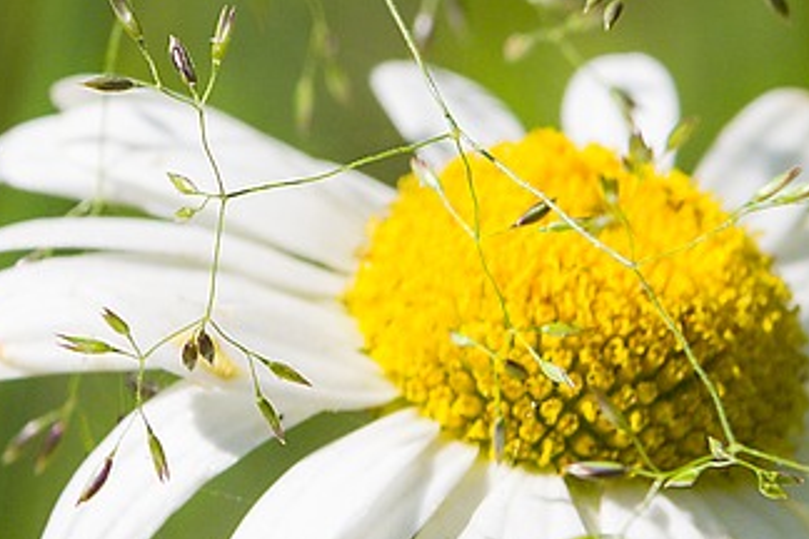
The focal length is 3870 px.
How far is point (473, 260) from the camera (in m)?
0.144
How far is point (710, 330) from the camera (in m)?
0.144
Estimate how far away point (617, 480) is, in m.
0.138
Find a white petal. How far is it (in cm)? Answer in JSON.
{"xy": [153, 320], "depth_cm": 14.1}
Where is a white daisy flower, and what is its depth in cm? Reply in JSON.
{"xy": [528, 432], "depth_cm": 14.1}
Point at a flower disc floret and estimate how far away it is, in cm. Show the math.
Location: (580, 313)
Opposite edges: (365, 248), (807, 383)
Size in the image = √((807 - 365)² + (383 - 248)²) = 462 px
Actual size ≈ 1.7 cm
Distance = focal length · actual size / size in the image = 3870 · 1.7 / 462 = 14.2 cm
